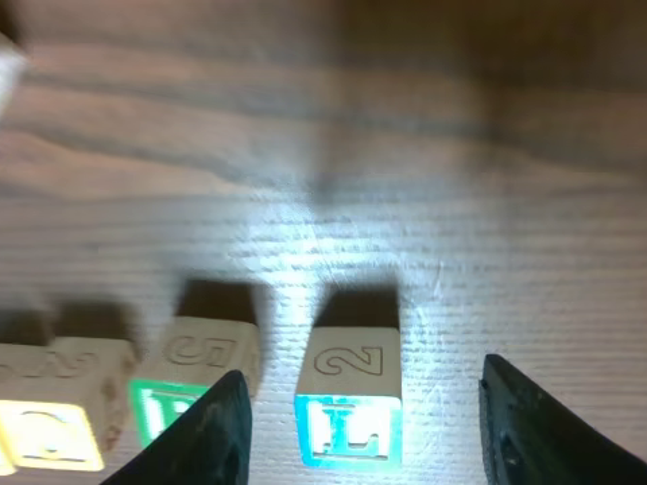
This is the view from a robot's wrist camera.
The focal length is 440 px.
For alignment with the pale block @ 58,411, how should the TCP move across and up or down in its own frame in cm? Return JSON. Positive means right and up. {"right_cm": -8.9, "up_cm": -3.0}
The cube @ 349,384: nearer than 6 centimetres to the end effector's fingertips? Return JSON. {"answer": true}
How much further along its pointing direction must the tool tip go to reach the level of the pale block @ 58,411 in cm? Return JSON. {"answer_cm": 2.5}
